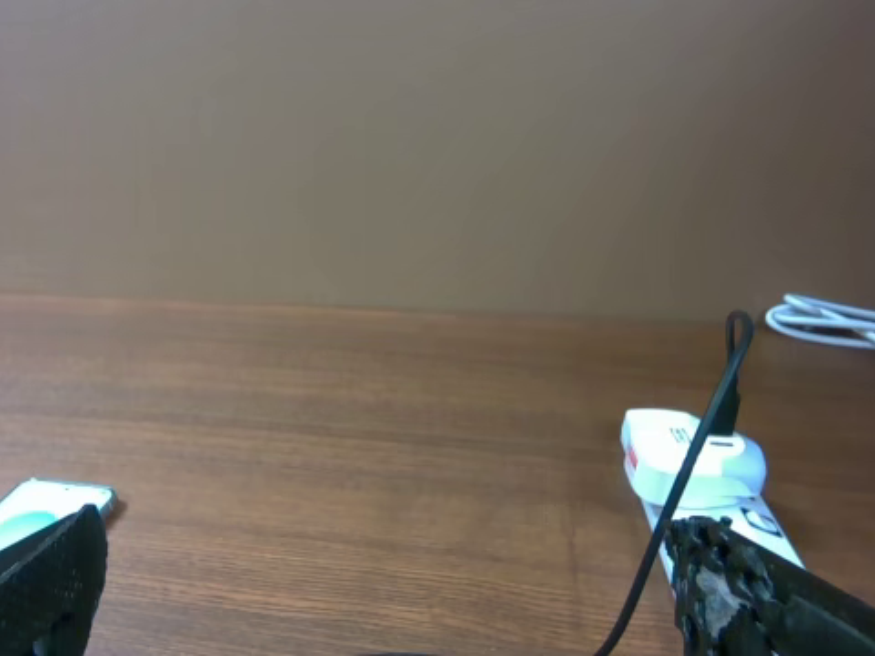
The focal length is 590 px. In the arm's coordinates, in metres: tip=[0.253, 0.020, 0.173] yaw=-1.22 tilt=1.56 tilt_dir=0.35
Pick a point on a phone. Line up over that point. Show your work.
Phone: pixel (39, 502)
Where the gripper would land: below the image
Error right in the image ≈ -0.217 m
Error up in the image ≈ 0.208 m
Image right, in the arm's axes = (cos(yaw), sin(yaw)) = (cos(-1.22), sin(-1.22)) = (0.344, -0.939)
Image up, in the arm's axes = (-sin(yaw), cos(yaw)) = (0.939, 0.344)
Move = error right · image right + error up · image up = -0.217 · (0.344, -0.939) + 0.208 · (0.939, 0.344) = (0.121, 0.275) m
Goal = tip + move = (0.253, 0.020) + (0.121, 0.275) = (0.374, 0.295) m
Length of the move = √(0.121² + 0.275²) = 0.300 m
Lined up already (within 0.02 m)? 0.300 ≥ 0.02, so no
